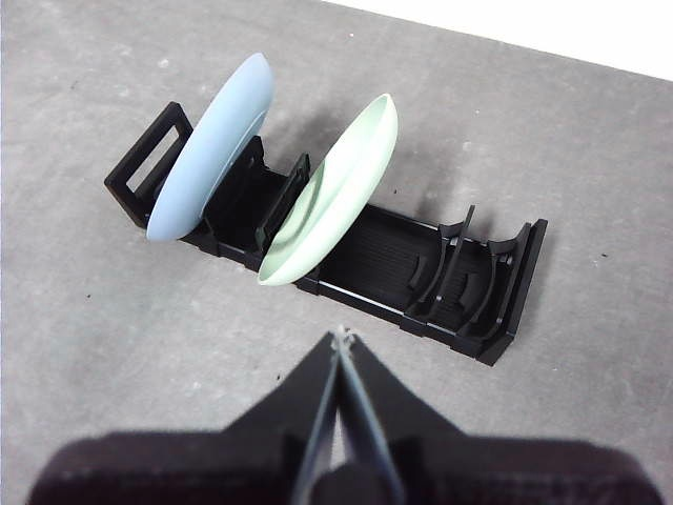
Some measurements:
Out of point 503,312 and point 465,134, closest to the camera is point 503,312.
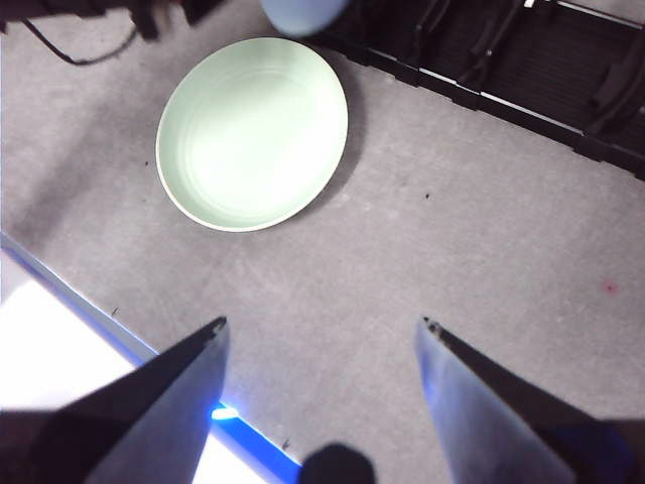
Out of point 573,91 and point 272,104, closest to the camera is point 573,91.
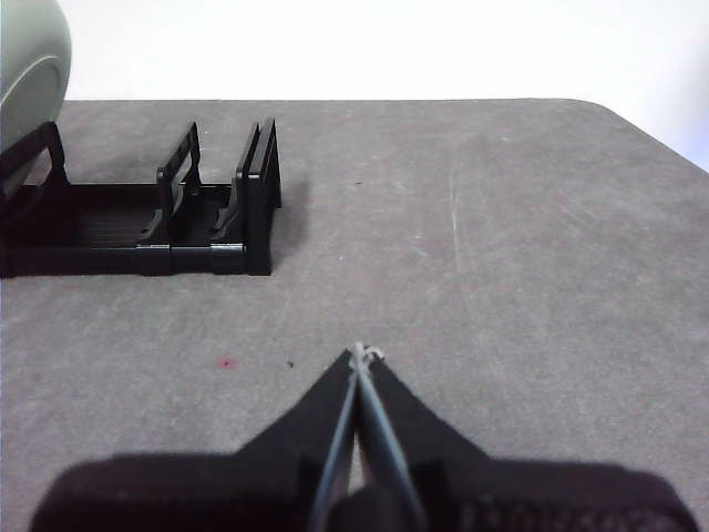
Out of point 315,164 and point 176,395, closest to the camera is point 176,395.
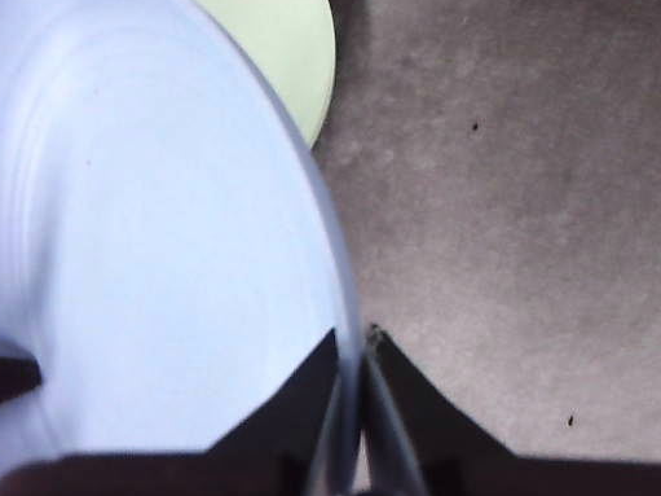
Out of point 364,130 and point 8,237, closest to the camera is point 8,237.
